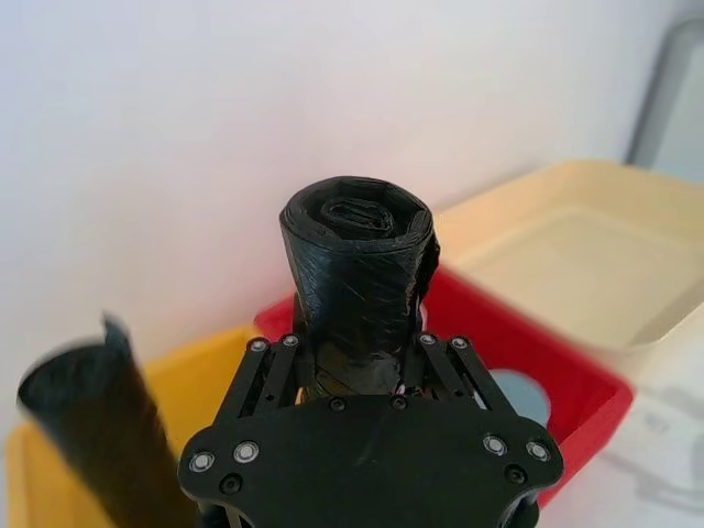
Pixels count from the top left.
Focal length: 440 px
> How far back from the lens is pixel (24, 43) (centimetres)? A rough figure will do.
It's about 26 cm away.
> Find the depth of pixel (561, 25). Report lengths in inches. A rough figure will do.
It's 21 in away.
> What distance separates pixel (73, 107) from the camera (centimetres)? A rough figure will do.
29 cm from the camera.
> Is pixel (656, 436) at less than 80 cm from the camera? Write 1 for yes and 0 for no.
1
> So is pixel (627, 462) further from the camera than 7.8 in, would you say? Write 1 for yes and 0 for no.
1
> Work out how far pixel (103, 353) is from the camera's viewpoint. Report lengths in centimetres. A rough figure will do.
It's 15 cm away.
